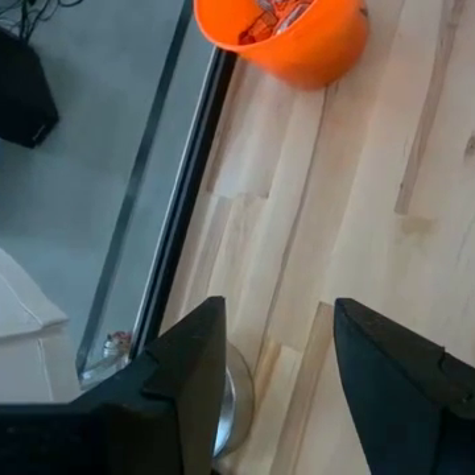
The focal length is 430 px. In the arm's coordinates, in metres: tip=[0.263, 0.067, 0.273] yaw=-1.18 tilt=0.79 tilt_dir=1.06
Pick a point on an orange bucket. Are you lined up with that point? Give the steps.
Orange bucket: pixel (308, 54)
Where the gripper would land if lowered vertically: (445, 335)
Error right in the image ~ -0.073 m
Error up in the image ~ 0.240 m
Image right, in the arm's axes = (cos(yaw), sin(yaw)) = (cos(-1.18), sin(-1.18)) = (0.381, -0.925)
Image up, in the arm's axes = (-sin(yaw), cos(yaw)) = (0.925, 0.381)
Move = error right * image right + error up * image up = -0.073 * (0.381, -0.925) + 0.240 * (0.925, 0.381) = (0.194, 0.159) m
New position = tip + move = (0.263, 0.067) + (0.194, 0.159) = (0.457, 0.226) m
Distance to move = sqrt(0.194**2 + 0.159**2) = 0.251 m
Lined up (within 0.02 m)? 0.251 >= 0.02, so no
